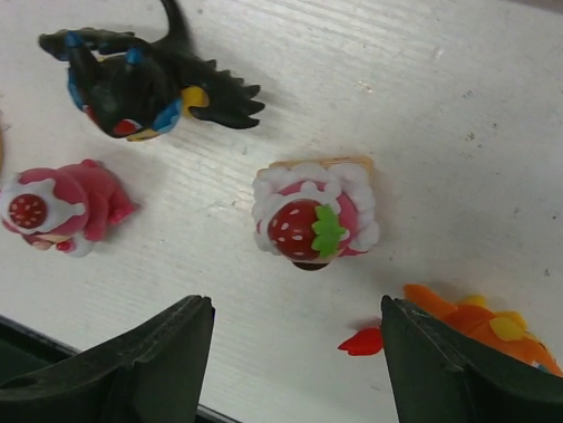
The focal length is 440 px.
### If the jaws kept going straight ahead, would they pass within 5 cm of the black winged toy at x=135, y=88? Return a boolean.
False

### What's the lateral misalignment of the pink toy at x=62, y=208 relative to the jaws in centimeters?
9.4 cm left or so.

### Given the gripper's current pointing direction, how far ahead of the fingertips is the black winged toy at x=135, y=88 in centimeters?
Approx. 5.2 cm.

